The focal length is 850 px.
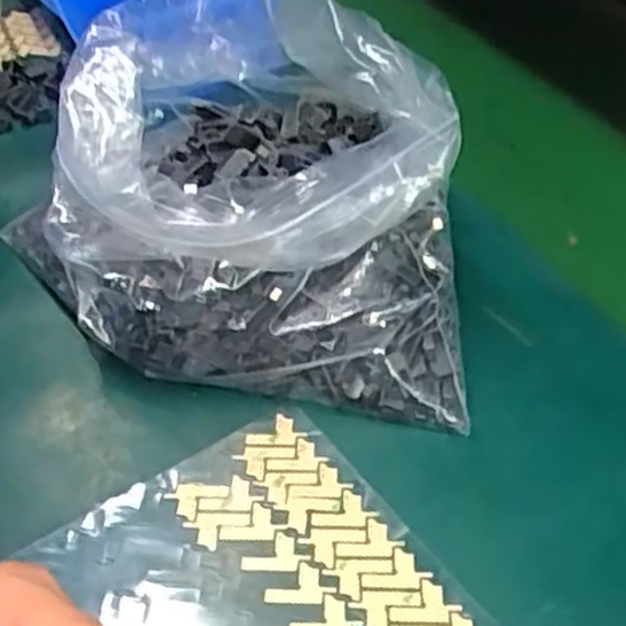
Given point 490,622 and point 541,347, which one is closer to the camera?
point 490,622

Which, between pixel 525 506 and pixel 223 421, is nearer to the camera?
pixel 525 506

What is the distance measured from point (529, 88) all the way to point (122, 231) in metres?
0.340

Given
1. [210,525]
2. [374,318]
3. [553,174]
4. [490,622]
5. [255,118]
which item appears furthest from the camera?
[553,174]

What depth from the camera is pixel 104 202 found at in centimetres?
35.5

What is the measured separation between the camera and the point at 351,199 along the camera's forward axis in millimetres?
354

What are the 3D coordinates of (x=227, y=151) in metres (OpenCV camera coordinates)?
(-0.042, -0.079, 0.418)

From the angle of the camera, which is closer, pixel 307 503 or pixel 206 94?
pixel 307 503

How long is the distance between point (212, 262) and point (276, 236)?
0.122ft

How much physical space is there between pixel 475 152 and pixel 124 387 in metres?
0.321

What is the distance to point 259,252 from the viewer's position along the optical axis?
0.359m

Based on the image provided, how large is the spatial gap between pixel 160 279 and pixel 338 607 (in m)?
0.158

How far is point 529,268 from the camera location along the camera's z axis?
17.53 inches

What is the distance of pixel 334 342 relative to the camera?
15.02 inches

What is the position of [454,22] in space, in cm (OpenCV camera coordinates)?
(11.4, -23.4, 69.4)

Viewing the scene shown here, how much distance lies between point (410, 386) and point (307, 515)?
0.075 m

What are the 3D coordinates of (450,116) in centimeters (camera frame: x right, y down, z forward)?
(5.8, -8.3, 36.2)

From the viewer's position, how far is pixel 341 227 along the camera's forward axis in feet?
1.167

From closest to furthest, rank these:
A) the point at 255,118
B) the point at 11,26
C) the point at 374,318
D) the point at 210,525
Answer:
the point at 210,525 < the point at 374,318 < the point at 255,118 < the point at 11,26

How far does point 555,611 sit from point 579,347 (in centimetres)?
13.4

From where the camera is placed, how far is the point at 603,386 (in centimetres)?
38.1

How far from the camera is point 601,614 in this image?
1.020ft

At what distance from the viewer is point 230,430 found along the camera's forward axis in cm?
37.9
